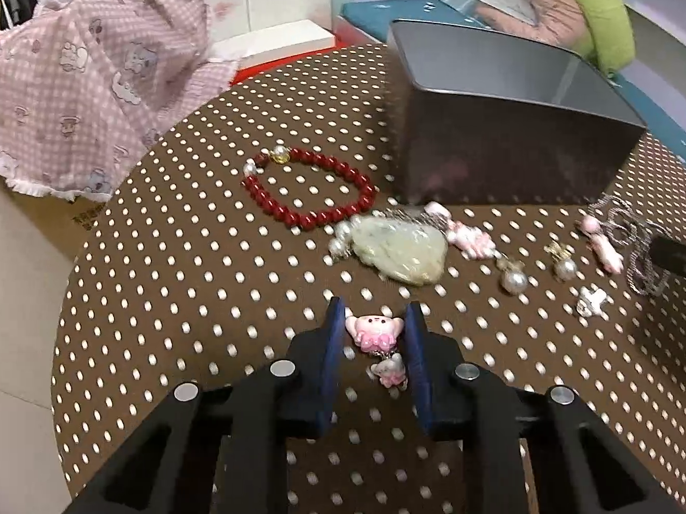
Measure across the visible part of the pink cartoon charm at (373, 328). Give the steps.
True size ≈ 1.5 cm
Opposite edges: (371, 354), (375, 315)
Size in pixels = √((375 - 371)² + (354 - 315)²) = 39 px
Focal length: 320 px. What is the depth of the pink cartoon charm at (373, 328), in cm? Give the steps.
Depth = focal length × true size / size in pixels = 320 × 1.5 / 39 = 12.3 cm
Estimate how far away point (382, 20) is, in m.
1.049
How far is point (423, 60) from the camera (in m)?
0.185
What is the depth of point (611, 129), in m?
0.123
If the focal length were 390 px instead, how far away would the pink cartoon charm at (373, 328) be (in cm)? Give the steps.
Depth = focal length × true size / size in pixels = 390 × 1.5 / 39 = 15.0 cm
